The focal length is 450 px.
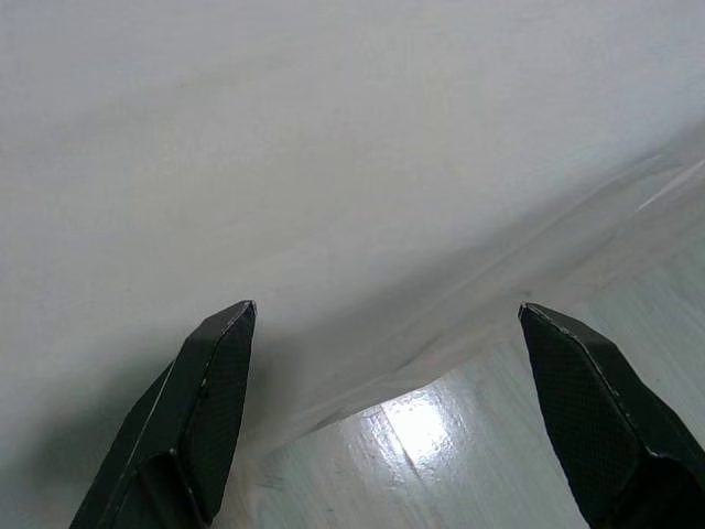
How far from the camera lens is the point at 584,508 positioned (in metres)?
0.08

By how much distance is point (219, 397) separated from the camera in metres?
0.08

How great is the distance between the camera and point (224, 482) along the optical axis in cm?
8.5

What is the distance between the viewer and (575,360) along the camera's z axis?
0.281 feet

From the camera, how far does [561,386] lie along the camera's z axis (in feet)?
0.29

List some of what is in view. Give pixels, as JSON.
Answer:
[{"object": "light floor", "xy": [440, 453]}]

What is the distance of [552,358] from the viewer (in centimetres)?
9.5

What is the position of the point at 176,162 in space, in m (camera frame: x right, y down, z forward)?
(-0.058, -0.032, 0.146)

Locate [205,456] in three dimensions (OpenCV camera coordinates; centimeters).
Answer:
(-2.5, 3.3, 7.4)

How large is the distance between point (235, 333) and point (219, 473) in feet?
0.09

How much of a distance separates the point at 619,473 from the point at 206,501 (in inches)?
2.64

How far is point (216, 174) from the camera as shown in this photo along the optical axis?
147 mm

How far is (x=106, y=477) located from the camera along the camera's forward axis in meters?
0.06
